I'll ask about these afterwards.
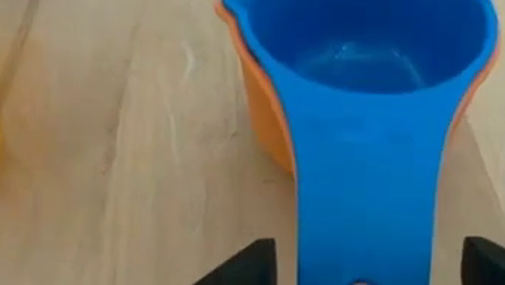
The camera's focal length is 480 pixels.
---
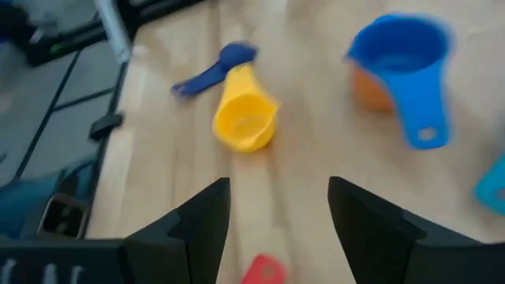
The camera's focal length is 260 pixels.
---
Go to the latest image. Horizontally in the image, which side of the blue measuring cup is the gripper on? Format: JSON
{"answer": "left"}
